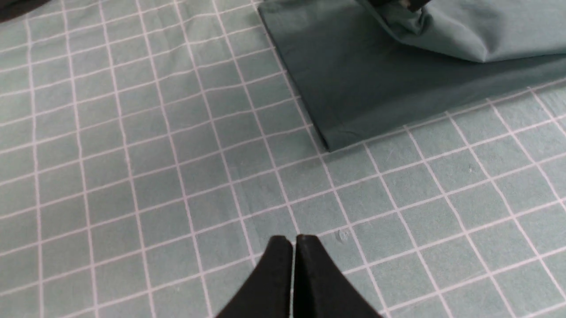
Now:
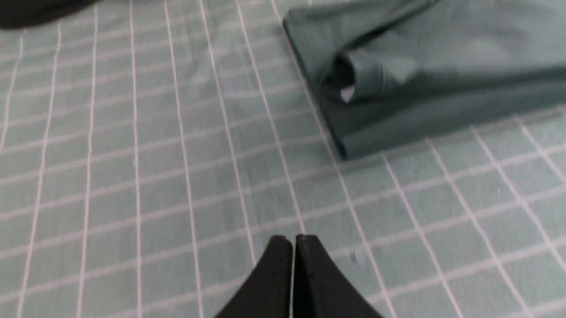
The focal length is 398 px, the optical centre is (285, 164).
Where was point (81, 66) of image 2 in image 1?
[56, 64]
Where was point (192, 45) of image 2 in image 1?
[167, 34]
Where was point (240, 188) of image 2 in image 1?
[231, 180]
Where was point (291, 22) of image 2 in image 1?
[266, 9]
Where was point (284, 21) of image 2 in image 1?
[260, 8]
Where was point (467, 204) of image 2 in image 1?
[439, 182]
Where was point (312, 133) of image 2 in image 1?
[296, 124]
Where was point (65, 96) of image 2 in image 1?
[47, 94]
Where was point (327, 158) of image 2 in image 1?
[311, 147]
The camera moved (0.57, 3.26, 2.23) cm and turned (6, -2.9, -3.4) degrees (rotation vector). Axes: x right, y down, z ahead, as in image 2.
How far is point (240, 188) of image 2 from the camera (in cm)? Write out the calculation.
In image 1: (231, 180)
Lens distortion: small
Without the rotation = (231, 180) rotated by (-6, 2.9, 3.4) degrees = (249, 219)
Parallax in y = 219 − 188 = 31 px
Pixels from centre = 219 − 164 = 55 px
Depth = (focal length × move down − pixels from centre × move ahead) ÷ parallax = (398 × 3.26 − 55 × 2.23) ÷ 31 = (1297.48 − 122.65) ÷ 31 = 1174.83 ÷ 31 = 37.9 cm
